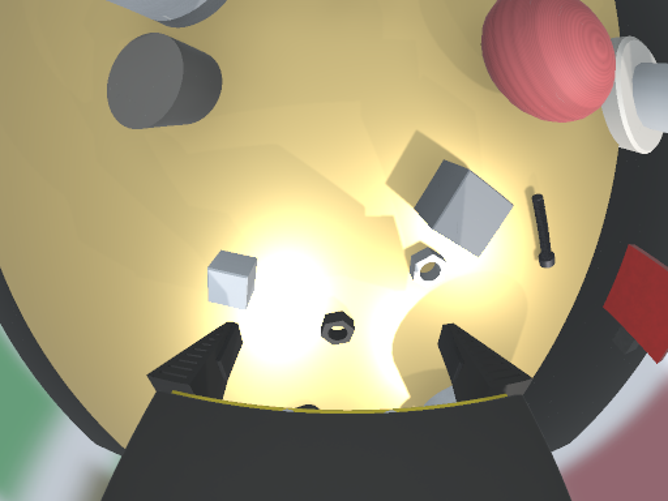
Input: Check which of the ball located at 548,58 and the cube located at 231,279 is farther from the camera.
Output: The cube.
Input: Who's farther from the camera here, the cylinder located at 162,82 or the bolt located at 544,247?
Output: The bolt.
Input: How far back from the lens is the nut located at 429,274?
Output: 159 mm.
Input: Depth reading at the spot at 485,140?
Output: 128 mm.
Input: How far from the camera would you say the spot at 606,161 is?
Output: 126 mm.
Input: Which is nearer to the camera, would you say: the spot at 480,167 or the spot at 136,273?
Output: The spot at 480,167.
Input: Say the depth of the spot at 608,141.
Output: 120 mm.
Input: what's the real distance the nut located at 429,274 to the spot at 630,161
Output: 2035 mm.
